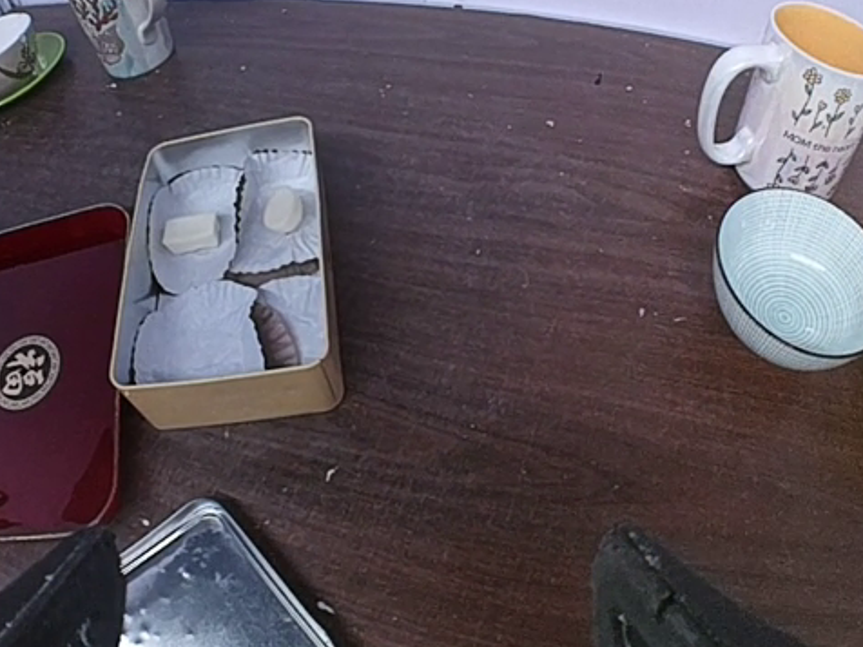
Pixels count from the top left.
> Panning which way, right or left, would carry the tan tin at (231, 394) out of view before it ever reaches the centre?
right
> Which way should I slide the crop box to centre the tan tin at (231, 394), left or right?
left
